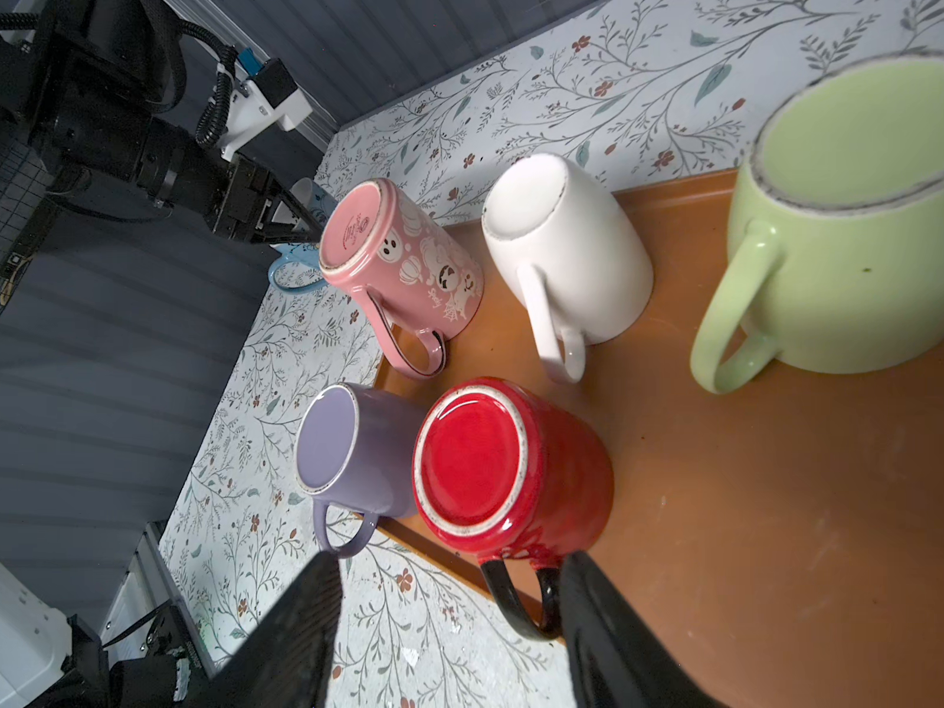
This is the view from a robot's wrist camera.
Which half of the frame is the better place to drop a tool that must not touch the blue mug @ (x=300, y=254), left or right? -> right
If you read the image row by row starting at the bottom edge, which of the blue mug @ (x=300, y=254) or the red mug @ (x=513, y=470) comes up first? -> the red mug
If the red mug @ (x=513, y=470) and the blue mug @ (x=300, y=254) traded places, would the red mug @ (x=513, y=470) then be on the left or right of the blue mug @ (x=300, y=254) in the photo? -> left
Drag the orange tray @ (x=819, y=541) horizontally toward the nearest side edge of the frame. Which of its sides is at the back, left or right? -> left
